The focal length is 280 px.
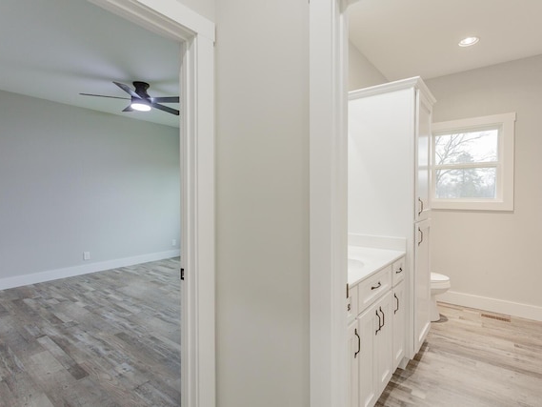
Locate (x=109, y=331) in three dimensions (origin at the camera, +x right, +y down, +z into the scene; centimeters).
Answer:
(-158, 125, 281)

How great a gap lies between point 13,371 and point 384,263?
9.37 feet

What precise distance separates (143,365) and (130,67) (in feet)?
9.86

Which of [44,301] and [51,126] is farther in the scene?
[51,126]

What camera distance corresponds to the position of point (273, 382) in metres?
1.16

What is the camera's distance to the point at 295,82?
1.08 m

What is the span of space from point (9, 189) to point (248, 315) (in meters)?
4.69

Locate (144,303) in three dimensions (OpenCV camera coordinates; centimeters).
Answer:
(-155, 123, 351)

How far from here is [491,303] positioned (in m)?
3.08

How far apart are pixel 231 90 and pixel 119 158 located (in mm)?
4757

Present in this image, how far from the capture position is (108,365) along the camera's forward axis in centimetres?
226

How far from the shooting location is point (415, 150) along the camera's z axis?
206cm

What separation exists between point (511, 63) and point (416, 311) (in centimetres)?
291

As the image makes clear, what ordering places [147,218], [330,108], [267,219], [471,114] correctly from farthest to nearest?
[147,218], [471,114], [267,219], [330,108]

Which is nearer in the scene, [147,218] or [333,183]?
[333,183]

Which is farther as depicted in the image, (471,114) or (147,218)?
(147,218)

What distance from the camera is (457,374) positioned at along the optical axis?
6.69 ft

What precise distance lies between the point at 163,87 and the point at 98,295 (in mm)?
2941

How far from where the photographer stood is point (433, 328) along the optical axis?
9.05ft

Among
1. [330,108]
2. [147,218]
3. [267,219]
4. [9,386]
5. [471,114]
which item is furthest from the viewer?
[147,218]

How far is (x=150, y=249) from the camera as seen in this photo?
19.0 feet

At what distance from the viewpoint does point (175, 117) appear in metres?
5.35

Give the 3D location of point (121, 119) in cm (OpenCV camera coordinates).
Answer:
(-275, -155, 529)
